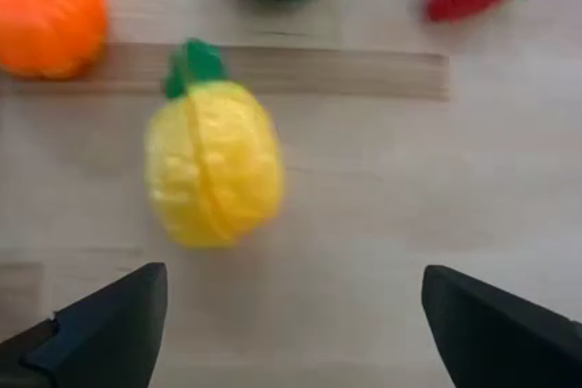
The way the yellow toy lemon at (x=215, y=165) must go, vertically in the frame, to land at the orange fruit at (x=32, y=0) is up.
If the robot picked up the yellow toy lemon at (x=215, y=165), it would carry it to the orange fruit at (x=32, y=0) by moving it to the left in the frame.
